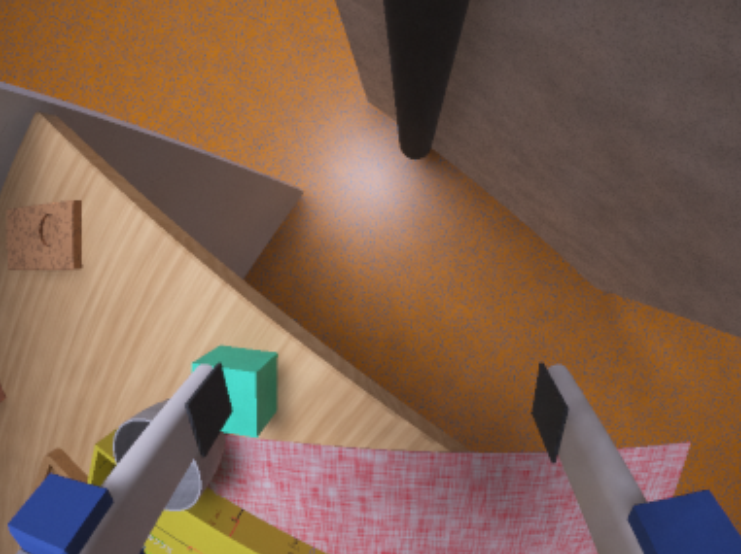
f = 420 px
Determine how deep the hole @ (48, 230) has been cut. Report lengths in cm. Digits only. 0.4
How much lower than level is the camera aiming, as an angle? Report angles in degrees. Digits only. 82
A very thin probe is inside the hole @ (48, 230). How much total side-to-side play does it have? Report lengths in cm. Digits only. 2.5
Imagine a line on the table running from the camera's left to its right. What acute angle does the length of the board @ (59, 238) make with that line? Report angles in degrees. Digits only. 2
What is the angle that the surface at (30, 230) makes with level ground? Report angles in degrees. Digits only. 1
